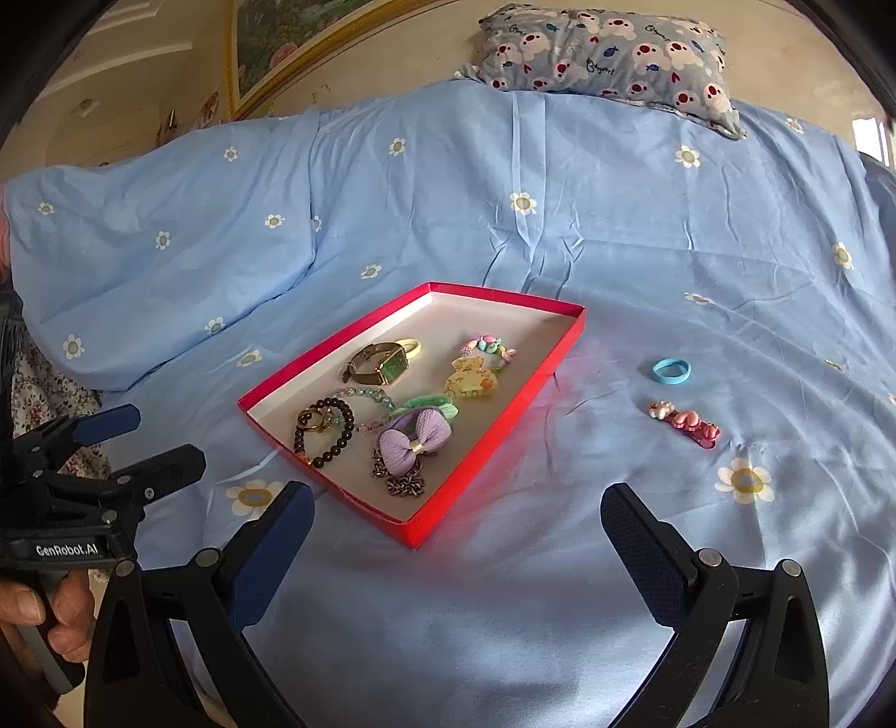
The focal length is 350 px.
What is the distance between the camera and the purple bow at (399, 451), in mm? 208
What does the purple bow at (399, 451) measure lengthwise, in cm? 4.7
